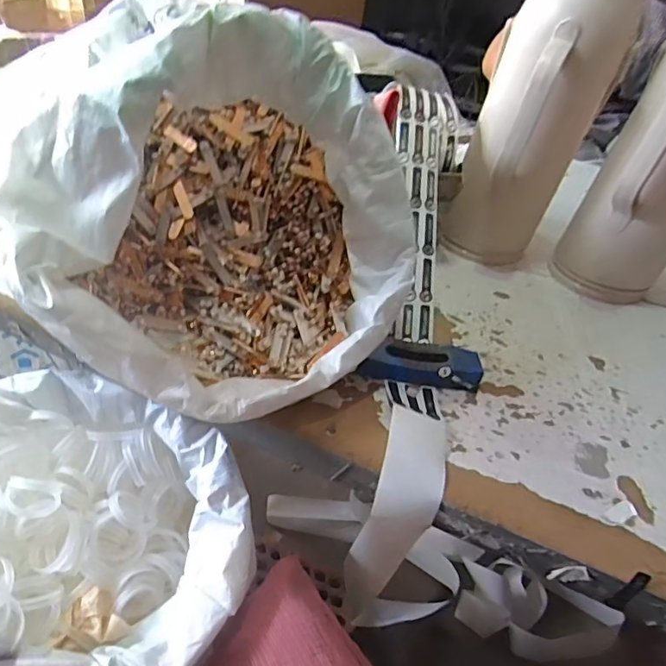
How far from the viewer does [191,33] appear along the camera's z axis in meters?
0.45

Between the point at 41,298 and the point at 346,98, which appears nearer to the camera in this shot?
the point at 41,298

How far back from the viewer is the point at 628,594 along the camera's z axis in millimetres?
452

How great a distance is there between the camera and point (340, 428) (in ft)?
1.64

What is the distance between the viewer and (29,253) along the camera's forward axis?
38.8cm

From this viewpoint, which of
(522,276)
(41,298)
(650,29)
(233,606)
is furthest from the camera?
(650,29)

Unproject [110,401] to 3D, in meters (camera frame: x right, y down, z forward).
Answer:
(-0.262, 0.081, 0.555)

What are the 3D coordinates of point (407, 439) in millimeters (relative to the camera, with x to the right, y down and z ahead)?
(67, 105, 489)

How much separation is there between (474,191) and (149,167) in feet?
1.52

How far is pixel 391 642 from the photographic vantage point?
0.88 metres

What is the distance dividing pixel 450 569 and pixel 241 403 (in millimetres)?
865

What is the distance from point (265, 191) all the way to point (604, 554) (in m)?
0.50

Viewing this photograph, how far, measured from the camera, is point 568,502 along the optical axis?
490 millimetres

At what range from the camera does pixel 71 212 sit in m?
0.43

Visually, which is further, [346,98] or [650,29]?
[650,29]

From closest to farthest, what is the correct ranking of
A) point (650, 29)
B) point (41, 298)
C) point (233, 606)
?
point (41, 298) → point (233, 606) → point (650, 29)

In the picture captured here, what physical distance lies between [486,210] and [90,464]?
0.64 meters

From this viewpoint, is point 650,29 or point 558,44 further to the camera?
point 650,29

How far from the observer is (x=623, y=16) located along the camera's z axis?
0.70 m

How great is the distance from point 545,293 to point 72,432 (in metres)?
0.67

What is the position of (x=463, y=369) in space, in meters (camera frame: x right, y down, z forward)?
(0.137, 0.048, 0.592)

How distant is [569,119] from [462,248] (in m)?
0.20

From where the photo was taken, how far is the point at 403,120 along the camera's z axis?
73.0 centimetres
